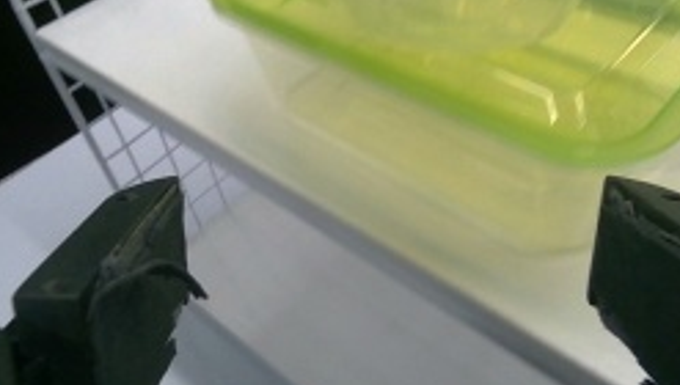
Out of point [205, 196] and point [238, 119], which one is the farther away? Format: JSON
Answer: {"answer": "point [205, 196]"}
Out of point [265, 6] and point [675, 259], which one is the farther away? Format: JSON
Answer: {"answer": "point [265, 6]"}
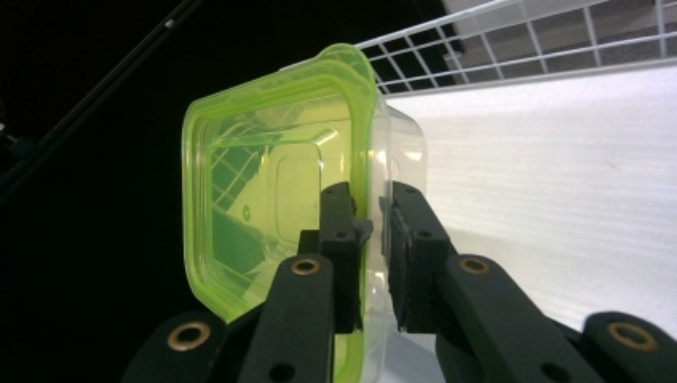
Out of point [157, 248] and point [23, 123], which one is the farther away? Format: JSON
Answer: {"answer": "point [157, 248]"}
